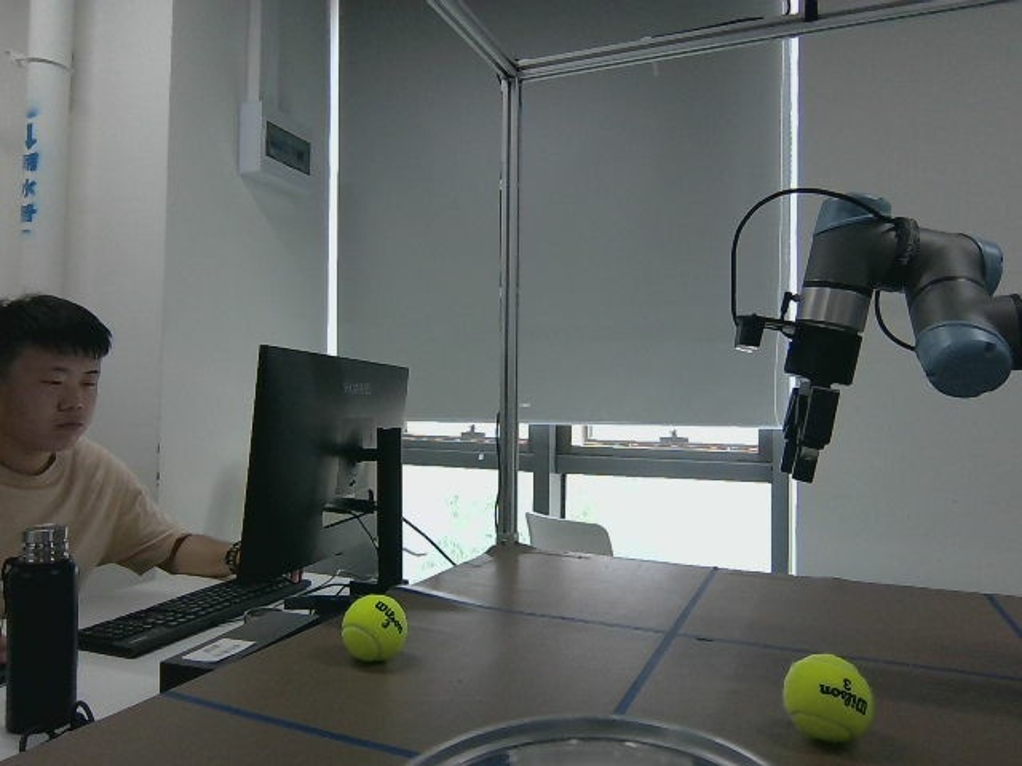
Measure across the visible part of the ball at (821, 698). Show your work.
Physical size ≈ 6.9 cm
Endpoints: (783, 698), (872, 698)
Size in the image = 872 − 783 = 89 px
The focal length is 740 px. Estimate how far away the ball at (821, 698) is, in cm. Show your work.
Distance from the camera = focal length × physical size / size in the image = 740 × 6.9 / 89 = 57.4 cm
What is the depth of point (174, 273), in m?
2.203
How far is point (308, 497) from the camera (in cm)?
108.1
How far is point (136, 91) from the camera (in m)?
2.205
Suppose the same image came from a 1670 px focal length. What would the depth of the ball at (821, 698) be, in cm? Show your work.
Distance from the camera = focal length × physical size / size in the image = 1670 × 6.9 / 89 = 129.5 cm
